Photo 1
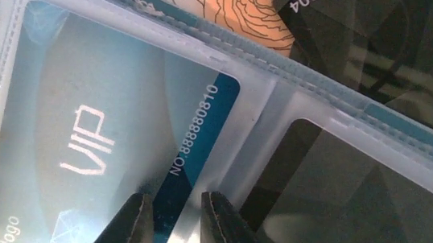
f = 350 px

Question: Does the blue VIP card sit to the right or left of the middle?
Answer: left

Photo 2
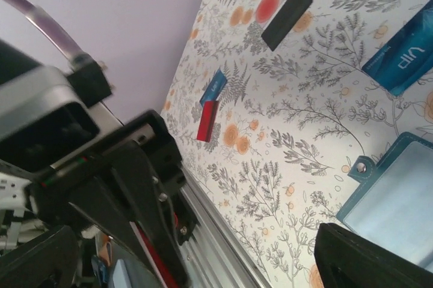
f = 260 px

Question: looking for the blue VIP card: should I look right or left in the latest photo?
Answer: right

